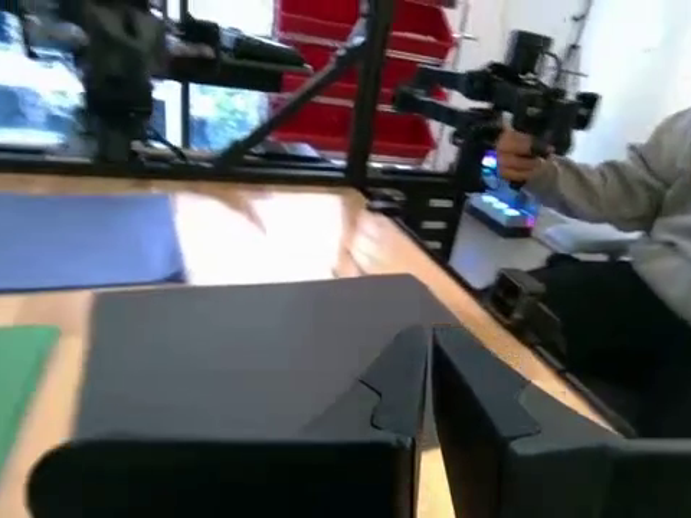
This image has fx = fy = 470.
In terms of distance to the camera, between the spot at [28, 387] and the grey sleeve at [601, 193] the larger belongs to the grey sleeve at [601, 193].
The z-distance from the camera to the spot at [349, 405] is 65 mm.
Of the spot at [154, 425] and the spot at [143, 158], nearest the camera position is the spot at [154, 425].
Relative to the camera, the spot at [271, 413] is deeper than the spot at [398, 357] by 230 mm.
